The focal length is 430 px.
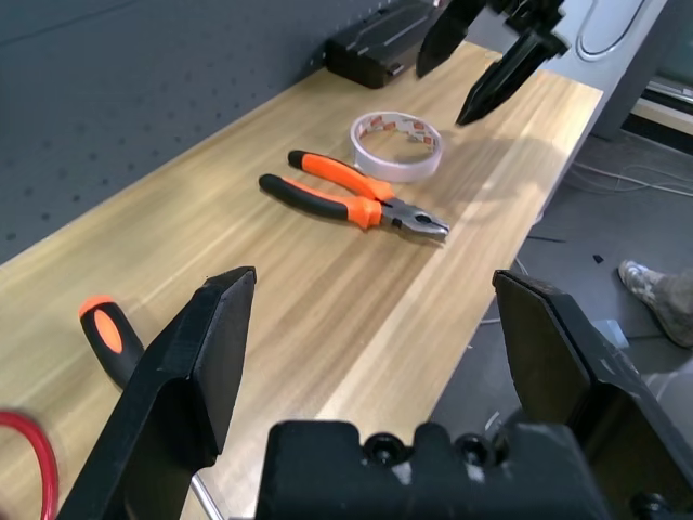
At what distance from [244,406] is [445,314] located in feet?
0.464

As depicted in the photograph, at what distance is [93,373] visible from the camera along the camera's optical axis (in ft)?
0.797

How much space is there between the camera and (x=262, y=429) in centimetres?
23.0

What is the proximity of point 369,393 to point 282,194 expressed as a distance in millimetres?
170

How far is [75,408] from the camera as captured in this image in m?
0.230

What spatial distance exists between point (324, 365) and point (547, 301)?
181 millimetres

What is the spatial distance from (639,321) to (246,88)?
105.5 cm

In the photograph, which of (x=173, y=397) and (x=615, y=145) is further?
(x=615, y=145)

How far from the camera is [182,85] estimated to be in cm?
33.8

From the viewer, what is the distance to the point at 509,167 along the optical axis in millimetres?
405

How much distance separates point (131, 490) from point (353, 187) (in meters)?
0.303

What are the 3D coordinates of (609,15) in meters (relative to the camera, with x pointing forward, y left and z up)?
(0.844, -0.529, 0.489)

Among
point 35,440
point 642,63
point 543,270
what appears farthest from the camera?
point 642,63

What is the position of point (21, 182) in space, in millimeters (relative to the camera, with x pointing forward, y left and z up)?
(268, 205, 49)

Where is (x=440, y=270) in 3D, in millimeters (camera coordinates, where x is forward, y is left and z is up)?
(313, -70, -7)

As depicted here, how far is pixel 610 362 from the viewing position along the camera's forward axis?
0.077 m

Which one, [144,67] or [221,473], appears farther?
[144,67]

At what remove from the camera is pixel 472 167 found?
1.310 feet

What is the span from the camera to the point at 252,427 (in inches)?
9.08

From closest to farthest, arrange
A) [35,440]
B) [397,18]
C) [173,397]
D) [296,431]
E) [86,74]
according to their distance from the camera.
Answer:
[296,431]
[173,397]
[35,440]
[86,74]
[397,18]

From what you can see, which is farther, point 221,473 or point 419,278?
point 419,278

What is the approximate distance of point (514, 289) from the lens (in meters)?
0.106

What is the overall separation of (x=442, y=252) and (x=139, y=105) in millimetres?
251
